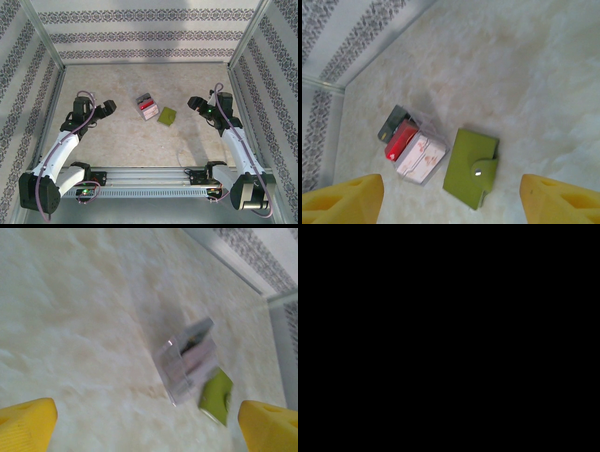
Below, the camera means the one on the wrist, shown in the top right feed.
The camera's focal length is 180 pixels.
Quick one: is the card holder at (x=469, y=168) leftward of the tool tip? no
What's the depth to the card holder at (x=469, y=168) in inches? roughly 10.9 inches
